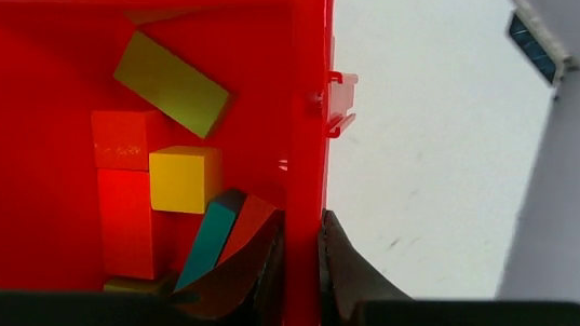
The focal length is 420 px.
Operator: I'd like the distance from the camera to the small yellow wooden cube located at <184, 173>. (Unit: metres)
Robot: Approximately 0.169 m.
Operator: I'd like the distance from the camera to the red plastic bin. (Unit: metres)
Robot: Approximately 0.145 m.
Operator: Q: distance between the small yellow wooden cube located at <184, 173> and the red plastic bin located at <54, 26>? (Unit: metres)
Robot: It comes to 0.068 m.
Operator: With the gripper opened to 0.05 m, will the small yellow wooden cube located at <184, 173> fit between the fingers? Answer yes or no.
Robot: yes
